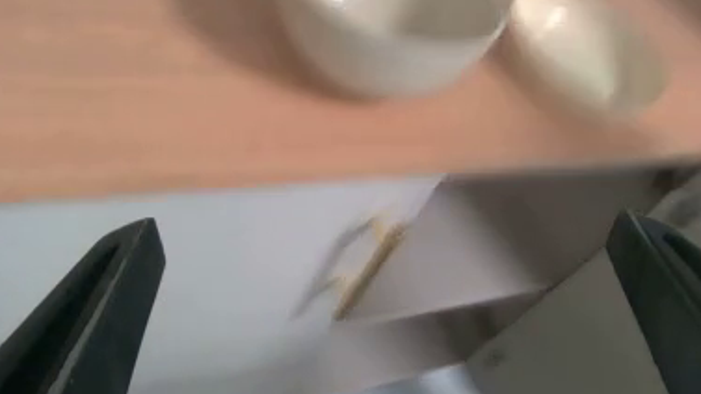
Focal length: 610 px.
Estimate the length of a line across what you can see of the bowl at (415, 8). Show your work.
True size ≈ 13.6 cm
Edge pixels: (279, 8), (504, 8)
Size in the image = 504 − 279 = 225 px
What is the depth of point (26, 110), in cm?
27.6
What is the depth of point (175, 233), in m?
0.396
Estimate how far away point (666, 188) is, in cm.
68.1
